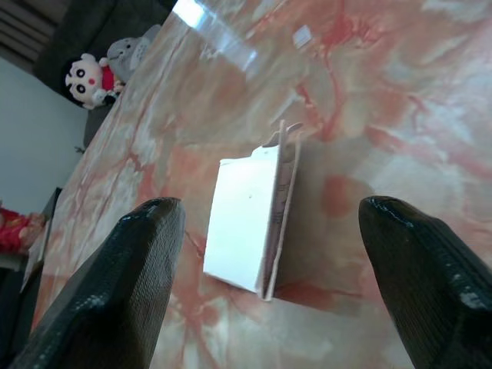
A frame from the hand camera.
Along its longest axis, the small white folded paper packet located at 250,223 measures 94 millimetres.
